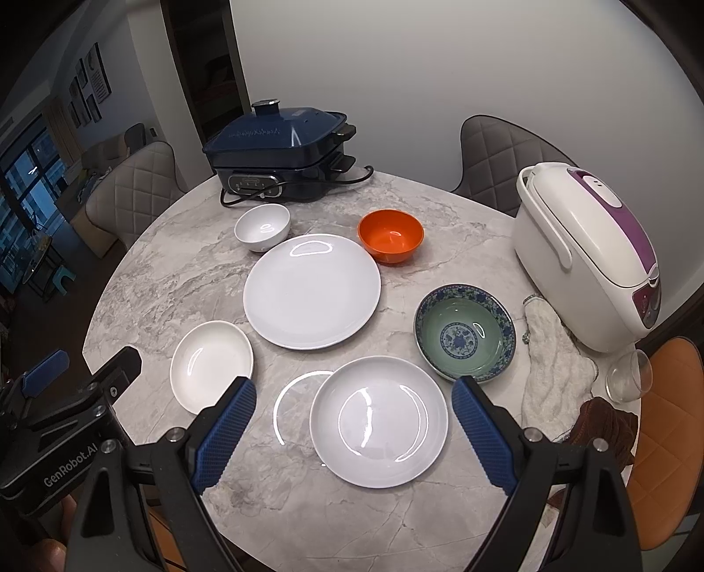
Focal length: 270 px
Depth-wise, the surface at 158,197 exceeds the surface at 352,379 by 51.5 centimetres.
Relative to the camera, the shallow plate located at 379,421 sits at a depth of 32.9 centimetres.
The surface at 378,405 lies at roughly 34.0 centimetres from the camera.
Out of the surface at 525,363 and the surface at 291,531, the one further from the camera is the surface at 525,363.
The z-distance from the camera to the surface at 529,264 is 39.3 centimetres.
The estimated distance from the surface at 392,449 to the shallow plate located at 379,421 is 4.3 centimetres.
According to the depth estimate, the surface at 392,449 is 30.7 centimetres from the camera.
